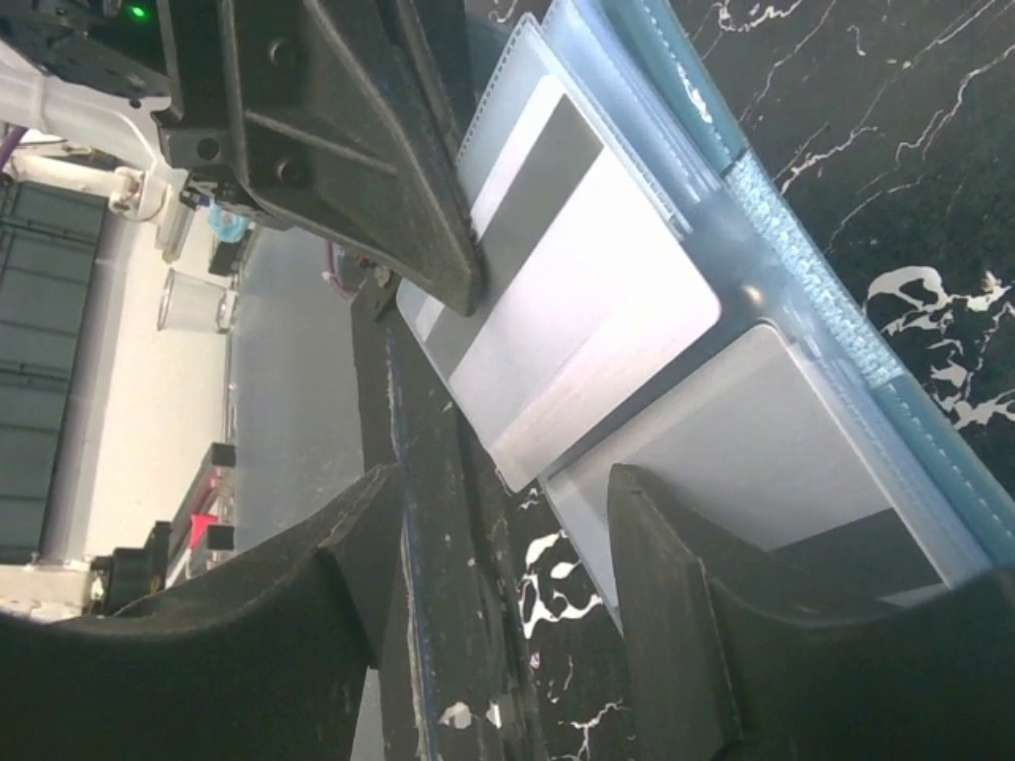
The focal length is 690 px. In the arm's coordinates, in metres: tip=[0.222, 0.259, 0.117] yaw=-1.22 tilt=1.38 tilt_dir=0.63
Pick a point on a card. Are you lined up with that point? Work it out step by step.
Card: at (586, 316)
Going straight down, the gripper lands at: (567, 485)
Offset right in the picture ≈ 0.031 m
Offset up in the picture ≈ 0.025 m
Picture right, in the arm's axes = (cos(yaw), sin(yaw)) = (cos(-1.22), sin(-1.22)) = (0.344, -0.939)
Picture up, in the arm's axes = (-sin(yaw), cos(yaw)) = (0.939, 0.344)
Move = offset right × picture right + offset up × picture up = 0.031 × (0.344, -0.939) + 0.025 × (0.939, 0.344) = (0.034, -0.021) m
Goal = tip + move = (0.222, 0.259) + (0.034, -0.021) = (0.256, 0.238) m
Length of the move = √(0.034² + (-0.021)²) = 0.040 m
Lined up (within 0.02 m)? 0.040 ≥ 0.02, so no
